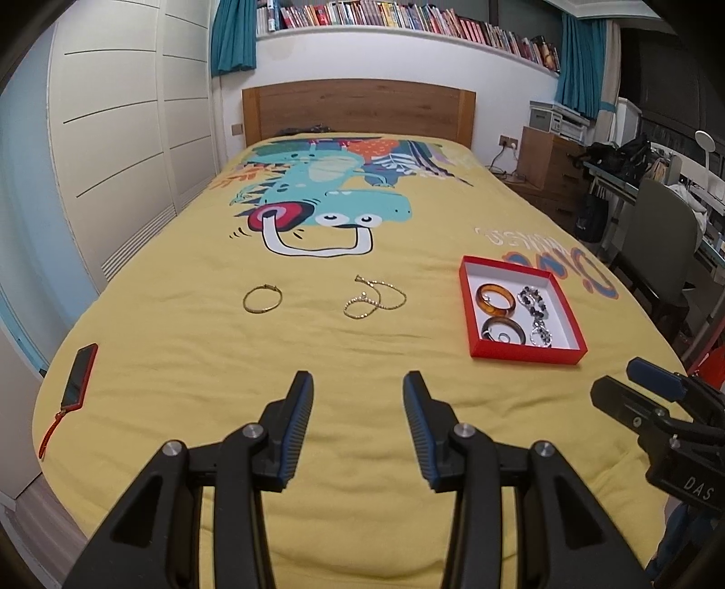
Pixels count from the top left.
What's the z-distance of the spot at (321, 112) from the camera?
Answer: Roughly 1486 mm.
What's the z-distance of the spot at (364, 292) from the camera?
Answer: Roughly 466 mm.
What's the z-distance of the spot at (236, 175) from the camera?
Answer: Roughly 1101 mm.
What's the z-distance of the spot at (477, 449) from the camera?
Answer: Roughly 70 mm.
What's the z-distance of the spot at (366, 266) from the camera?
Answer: Roughly 522 mm.
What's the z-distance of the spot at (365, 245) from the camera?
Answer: Roughly 576 mm.
